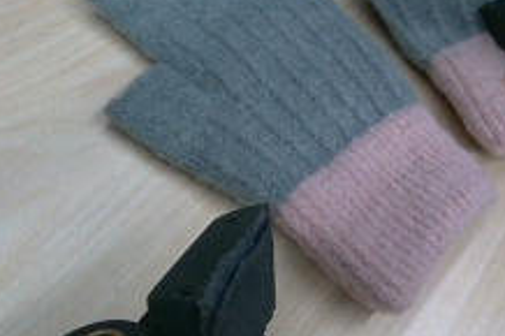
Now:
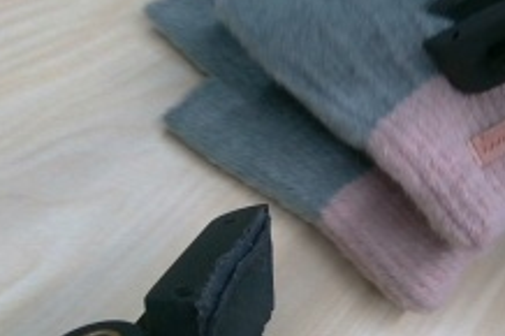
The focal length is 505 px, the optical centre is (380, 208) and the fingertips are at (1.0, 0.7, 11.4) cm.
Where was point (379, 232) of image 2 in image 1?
[343, 228]
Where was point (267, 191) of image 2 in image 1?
[222, 186]
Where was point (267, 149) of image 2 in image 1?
[221, 141]
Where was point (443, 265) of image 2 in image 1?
[412, 262]
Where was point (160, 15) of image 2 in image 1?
out of view
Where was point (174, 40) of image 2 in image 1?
[118, 24]
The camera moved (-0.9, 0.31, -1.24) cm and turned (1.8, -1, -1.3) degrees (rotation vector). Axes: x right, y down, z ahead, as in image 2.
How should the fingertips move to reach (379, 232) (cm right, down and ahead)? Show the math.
Same point in image 1: (343, 228)
Lens distortion: small
Without the rotation = (343, 228) rotated by (-1.8, 1, 1.3) degrees = (351, 243)
Parallax in x = 351 − 379 = -28 px
Pixels from centre = 351 − 380 = -29 px
Depth = (focal length × move right − pixels from centre × move ahead) ÷ parallax = (505 × (-0.9) − (-29) × (-1.24)) ÷ (-28) = (-454.5 − 35.96) ÷ (-28) = -490.46 ÷ (-28) = 17.5 cm
Right of the camera = (x − centre x) × depth ÷ focal length = (379 − 380) × 17.5 ÷ 505 = 0.0 cm
Down from the camera = (y − centre y) × depth ÷ focal length = (232 − 208) × 17.5 ÷ 505 = 0.8 cm
Offset = (right, down, depth) − fingertips = (0.0, 0.8, 17.5) − (1.0, 0.7, 11.4) = (-1.0, 0.1, 6.1) cm
Is that point where the fingertips would close? no
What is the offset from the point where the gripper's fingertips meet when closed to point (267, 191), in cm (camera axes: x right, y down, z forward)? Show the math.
Same point in image 1: (222, 186)
Lens distortion: small
Without the rotation = (222, 186) rotated by (-1.8, 1, 1.3) degrees = (232, 198)
Parallax in x = 232 − 267 = -35 px
Pixels from centre = 232 − 380 = -148 px
Depth = (focal length × move right − pixels from centre × move ahead) ÷ parallax = (505 × (-0.9) − (-148) × (-1.24)) ÷ (-35) = (-454.5 − 183.52) ÷ (-35) = -638.02 ÷ (-35) = 18.2 cm
Right of the camera = (x − centre x) × depth ÷ focal length = (267 − 380) × 18.2 ÷ 505 = -4.1 cm
Down from the camera = (y − centre y) × depth ÷ focal length = (191 − 208) × 18.2 ÷ 505 = -0.6 cm
Offset = (right, down, depth) − fingertips = (-4.1, -0.6, 18.2) − (1.0, 0.7, 11.4) = (-5.1, -1.3, 6.8) cm
Is that point where the fingertips would close? no
